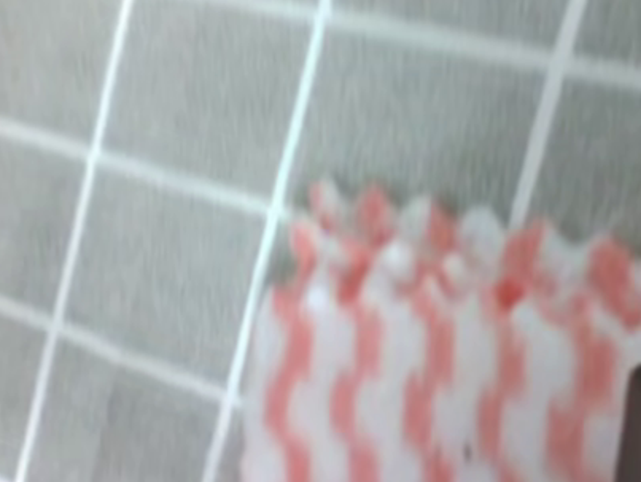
From the camera's viewpoint, the farther of the point at 436,245 and the point at 163,398 is the point at 163,398.
The distance from the point at 436,245 to the point at 304,126 is 0.035 metres.
The range from the camera to the point at 587,393 is 0.161 metres.
